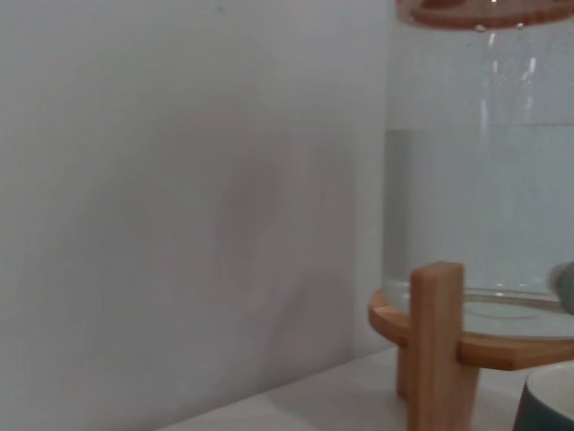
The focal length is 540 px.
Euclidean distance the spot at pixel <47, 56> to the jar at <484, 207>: 279 mm.
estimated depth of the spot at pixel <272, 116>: 467 mm.
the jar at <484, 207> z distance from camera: 311 mm.
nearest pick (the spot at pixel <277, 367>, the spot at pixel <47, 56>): The spot at pixel <47, 56>.
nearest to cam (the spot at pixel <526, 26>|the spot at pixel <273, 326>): The spot at pixel <526, 26>.
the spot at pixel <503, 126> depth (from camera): 302 mm.
